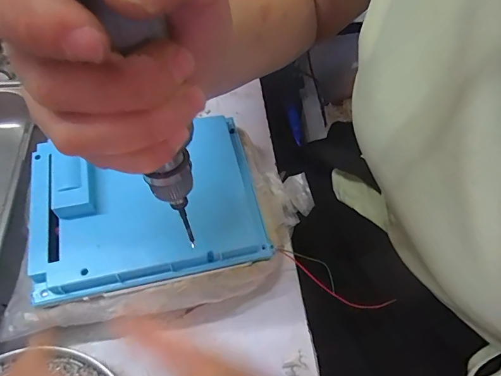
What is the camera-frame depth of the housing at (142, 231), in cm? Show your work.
Edge pixels: (28, 227), (253, 184)
Real size across the line of sight ≈ 16.2 cm
Size in pixels = √((253 - 28)² + (227 - 184)²) = 229 px
Focal length ≈ 380 px
Distance = focal length · real size / size in pixels = 380 · 16.2 / 229 = 26.9 cm
